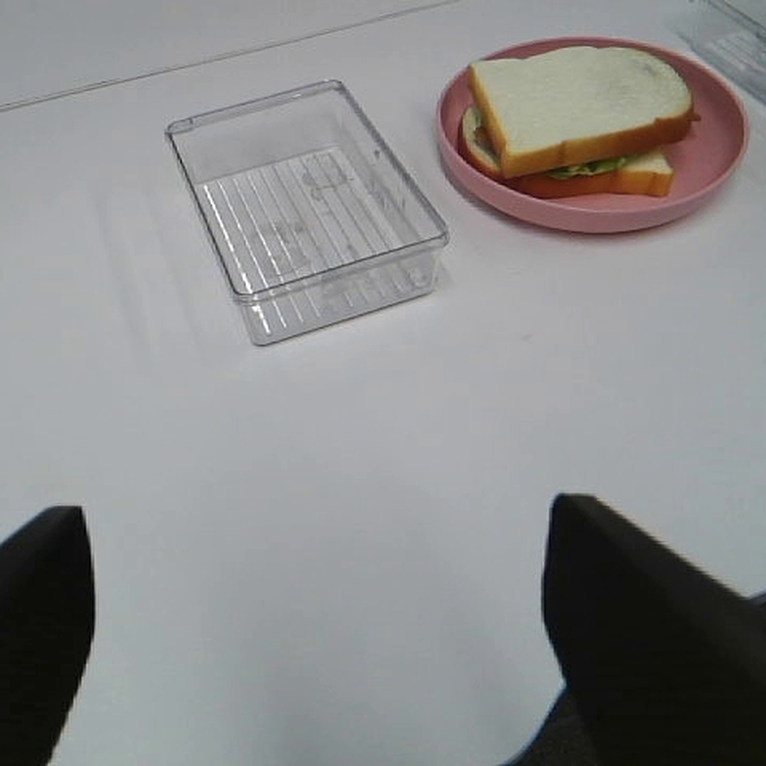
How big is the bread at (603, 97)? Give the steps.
Real size ≈ 13.3 cm
Edges: (485, 121), (683, 82)
Size in pixels = √((683 - 485)² + (121 - 82)²) = 202 px
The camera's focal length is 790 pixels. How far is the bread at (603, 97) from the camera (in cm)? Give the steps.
Distance = focal length · real size / size in pixels = 790 · 13.3 / 202 = 52.0 cm
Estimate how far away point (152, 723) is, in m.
0.341
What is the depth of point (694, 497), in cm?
39.2
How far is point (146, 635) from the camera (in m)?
0.366
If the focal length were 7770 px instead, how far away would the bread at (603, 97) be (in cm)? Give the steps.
Distance = focal length · real size / size in pixels = 7770 · 13.3 / 202 = 511.6 cm
